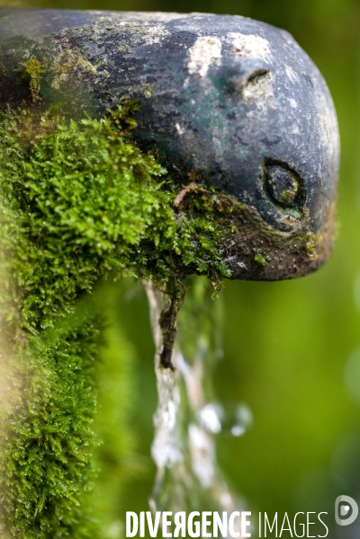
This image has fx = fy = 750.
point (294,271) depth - 195 mm.
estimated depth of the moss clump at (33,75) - 181 mm.
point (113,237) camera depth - 176 mm.
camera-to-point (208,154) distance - 176 mm.
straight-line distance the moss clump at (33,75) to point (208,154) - 47 mm.
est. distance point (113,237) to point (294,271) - 50 mm.
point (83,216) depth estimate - 175 mm.
